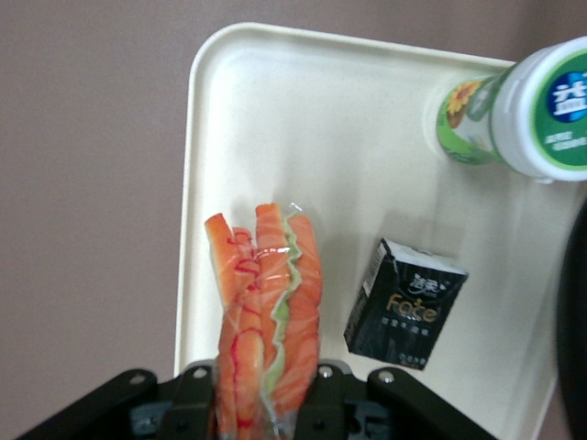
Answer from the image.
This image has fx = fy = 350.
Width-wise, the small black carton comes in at 0.055 m.
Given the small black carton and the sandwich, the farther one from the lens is the small black carton.
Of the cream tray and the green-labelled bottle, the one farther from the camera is the cream tray.
